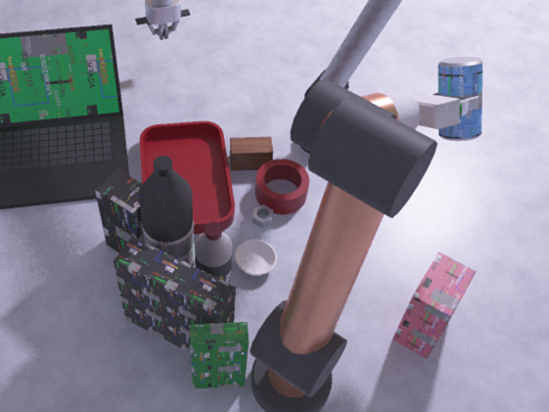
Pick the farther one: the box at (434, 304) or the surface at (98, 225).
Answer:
surface at (98, 225)
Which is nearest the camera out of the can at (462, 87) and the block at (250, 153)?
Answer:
can
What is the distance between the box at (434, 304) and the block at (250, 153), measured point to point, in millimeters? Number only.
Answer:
504
